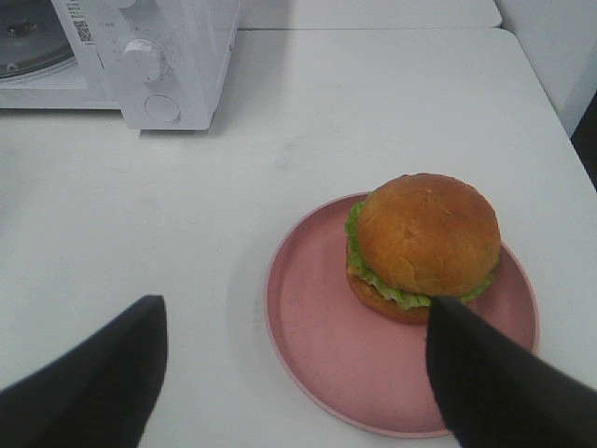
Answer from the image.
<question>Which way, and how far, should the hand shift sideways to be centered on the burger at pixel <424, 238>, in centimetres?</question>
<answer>8.6 centimeters right</answer>
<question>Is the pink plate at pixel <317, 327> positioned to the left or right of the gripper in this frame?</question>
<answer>Right</answer>
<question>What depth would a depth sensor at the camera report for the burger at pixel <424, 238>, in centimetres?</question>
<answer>About 30.6 centimeters</answer>
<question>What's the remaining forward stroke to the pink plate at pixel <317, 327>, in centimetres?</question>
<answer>About 21.4 centimeters</answer>
